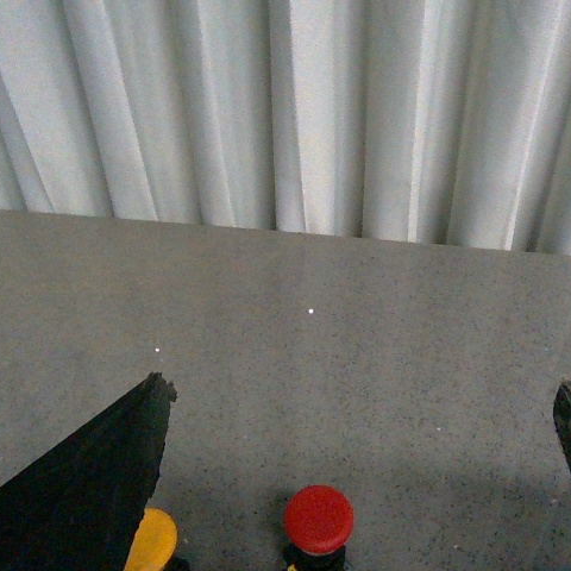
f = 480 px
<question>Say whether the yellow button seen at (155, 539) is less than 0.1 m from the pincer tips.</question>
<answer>no</answer>
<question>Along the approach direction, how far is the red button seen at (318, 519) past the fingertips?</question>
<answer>0.079 m</answer>
